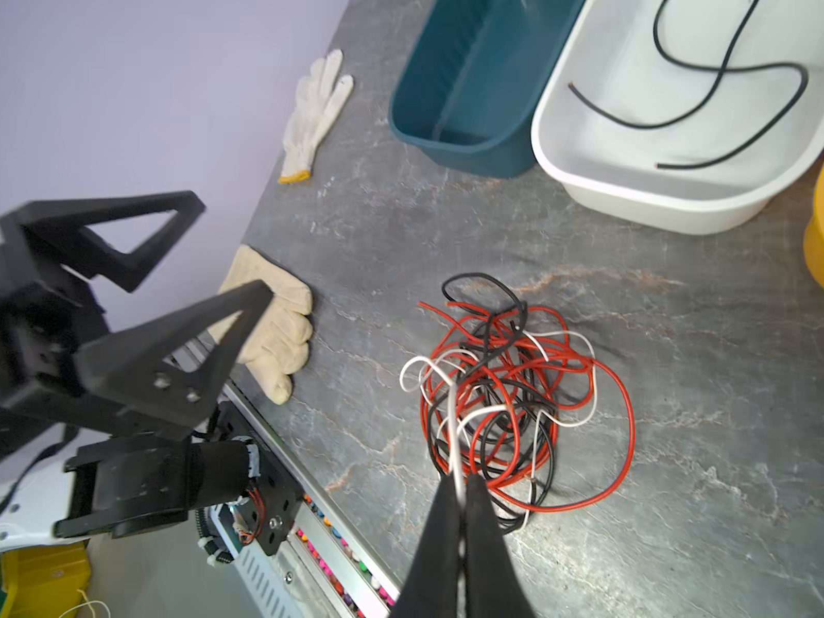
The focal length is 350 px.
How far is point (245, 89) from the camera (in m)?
0.552
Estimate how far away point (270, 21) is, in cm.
55.5
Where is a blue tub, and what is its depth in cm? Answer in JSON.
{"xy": [486, 50], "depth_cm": 38.4}
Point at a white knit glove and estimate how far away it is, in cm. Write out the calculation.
Pixel: (322, 91)
Opposite edges: (278, 181), (341, 52)
Span in pixels = √((341 - 278)² + (181 - 52)²) = 144 px
Actual span ≈ 21.4 cm
Depth = focal length · actual span / span in pixels = 350 · 21.4 / 144 = 52.0 cm
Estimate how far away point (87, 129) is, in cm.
44.1
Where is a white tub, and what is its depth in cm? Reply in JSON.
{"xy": [596, 155], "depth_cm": 29.3}
